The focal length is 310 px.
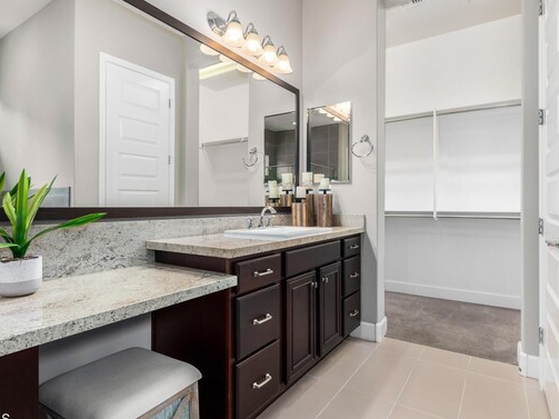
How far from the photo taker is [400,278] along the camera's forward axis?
3827mm

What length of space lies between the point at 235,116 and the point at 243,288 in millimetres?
1266

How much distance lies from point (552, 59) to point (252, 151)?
1781mm

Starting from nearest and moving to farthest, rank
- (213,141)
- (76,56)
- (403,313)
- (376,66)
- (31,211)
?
1. (31,211)
2. (76,56)
3. (213,141)
4. (376,66)
5. (403,313)

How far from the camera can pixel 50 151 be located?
1.25 meters

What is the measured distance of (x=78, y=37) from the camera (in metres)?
1.32

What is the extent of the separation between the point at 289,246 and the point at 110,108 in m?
1.07

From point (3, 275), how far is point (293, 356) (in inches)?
52.5

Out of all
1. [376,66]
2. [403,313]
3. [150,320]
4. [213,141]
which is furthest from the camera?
[403,313]

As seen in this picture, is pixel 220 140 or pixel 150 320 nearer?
pixel 150 320

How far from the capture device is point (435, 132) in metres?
3.39

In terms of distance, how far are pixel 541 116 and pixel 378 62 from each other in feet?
3.93

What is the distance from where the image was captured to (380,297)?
101 inches

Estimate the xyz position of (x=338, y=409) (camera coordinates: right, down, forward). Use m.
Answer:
(0.32, 1.07, 1.69)

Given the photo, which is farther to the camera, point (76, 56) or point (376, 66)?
point (376, 66)

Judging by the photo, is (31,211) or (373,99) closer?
(31,211)

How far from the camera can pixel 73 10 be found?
1.32 metres

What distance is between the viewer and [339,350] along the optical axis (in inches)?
94.0

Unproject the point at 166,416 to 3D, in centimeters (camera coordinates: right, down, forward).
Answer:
(-37, 68, 107)

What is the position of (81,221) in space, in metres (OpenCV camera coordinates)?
(-0.67, 0.04, 1.09)

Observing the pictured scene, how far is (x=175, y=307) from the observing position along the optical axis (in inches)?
58.7

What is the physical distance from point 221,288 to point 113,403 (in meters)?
0.48

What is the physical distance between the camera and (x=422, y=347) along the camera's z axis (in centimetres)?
240
